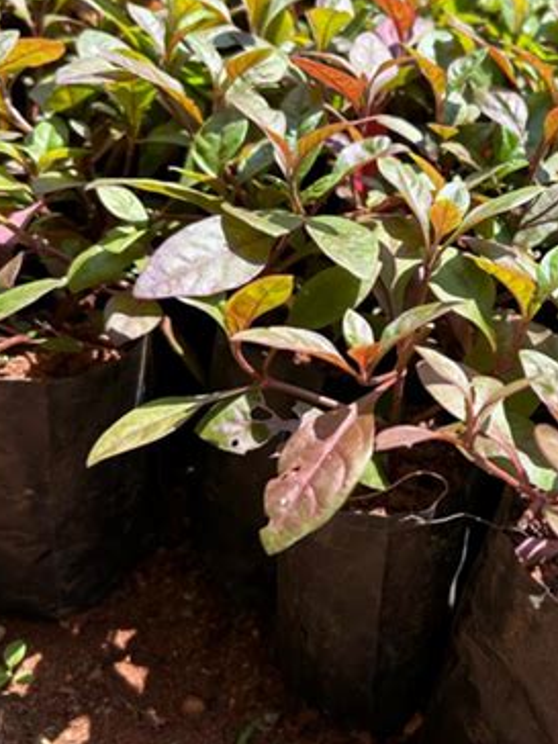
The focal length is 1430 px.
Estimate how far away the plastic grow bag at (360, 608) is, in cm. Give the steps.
Endpoints: (375, 511), (375, 730)
Actual span ≈ 9.2 cm
Span in the image = 730 − 511 = 219 px
Distance = focal length × actual span / span in the image = 1430 × 9.2 / 219 = 60.1 cm
